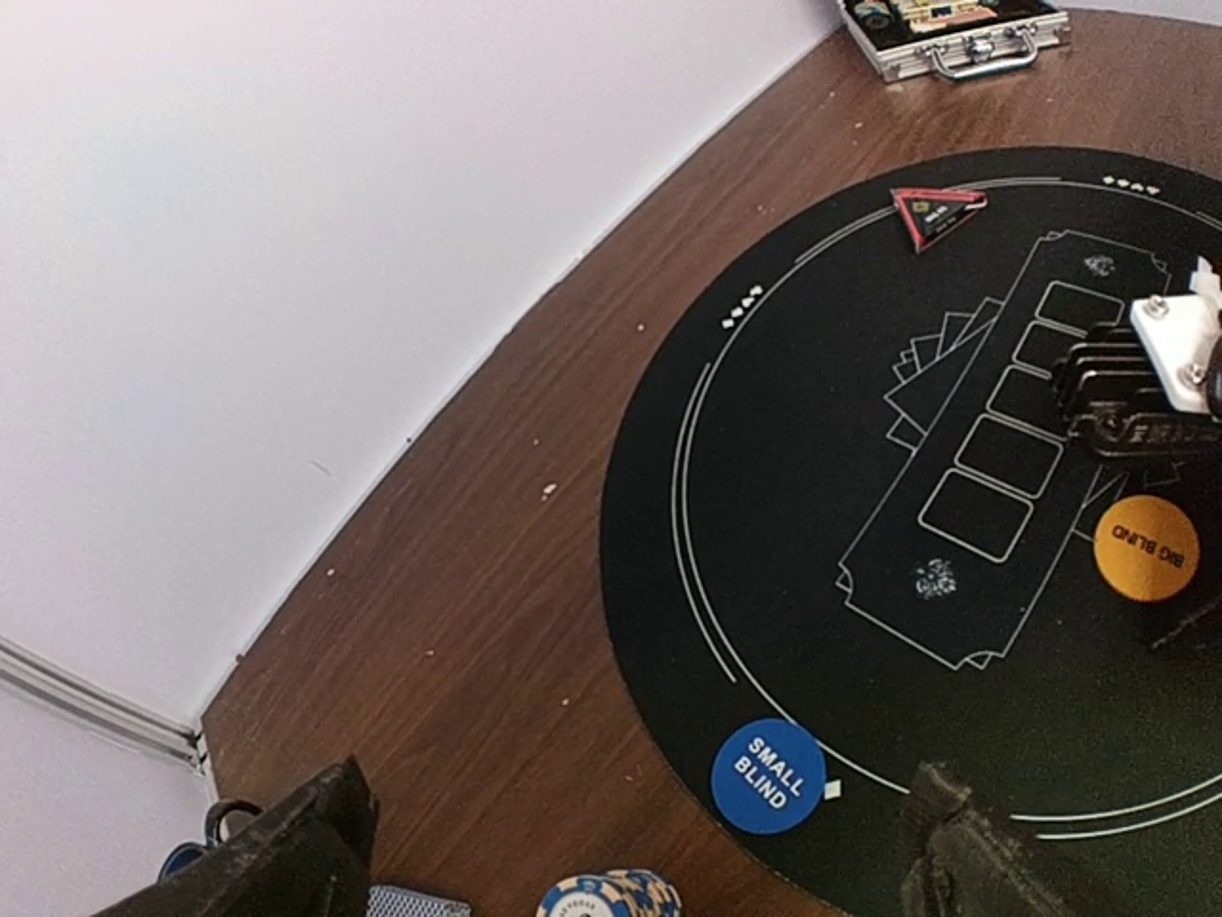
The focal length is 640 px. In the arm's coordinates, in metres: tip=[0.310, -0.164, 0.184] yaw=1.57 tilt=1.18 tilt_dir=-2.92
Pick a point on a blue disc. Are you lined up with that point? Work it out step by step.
Blue disc: at (770, 772)
Going straight down, the gripper lands at: (840, 868)
Error right in the picture ≈ -0.025 m
Error up in the picture ≈ 0.044 m
Picture right, in the arm's axes = (cos(yaw), sin(yaw)) = (cos(1.57), sin(1.57)) = (0.001, 1.000)
Picture up, in the arm's axes = (-sin(yaw), cos(yaw)) = (-1.000, 0.001)
Move = error right · picture right + error up · picture up = -0.025 · (0.001, 1.000) + 0.044 · (-1.000, 0.001) = (-0.044, -0.025) m
Goal = tip + move = (0.310, -0.164) + (-0.044, -0.025) = (0.266, -0.189) m
Distance to move = √((-0.044)² + (-0.025)²) = 0.051 m
Lined up (within 0.02 m)? 0.051 ≥ 0.02, so no
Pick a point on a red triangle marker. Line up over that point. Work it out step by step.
Red triangle marker: at (930, 211)
Going straight down, the gripper lands at: (840, 868)
Error right in the picture ≈ 0.142 m
Error up in the picture ≈ 0.359 m
Picture right, in the arm's axes = (cos(yaw), sin(yaw)) = (cos(1.57), sin(1.57)) = (0.001, 1.000)
Picture up, in the arm's axes = (-sin(yaw), cos(yaw)) = (-1.000, 0.001)
Move = error right · picture right + error up · picture up = 0.142 · (0.001, 1.000) + 0.359 · (-1.000, 0.001) = (-0.359, 0.142) m
Goal = tip + move = (0.310, -0.164) + (-0.359, 0.142) = (-0.049, -0.022) m
Distance to move = √((-0.359)² + 0.142²) = 0.386 m
Lined up before moving (within 0.02 m)? 0.386 ≥ 0.02, so no
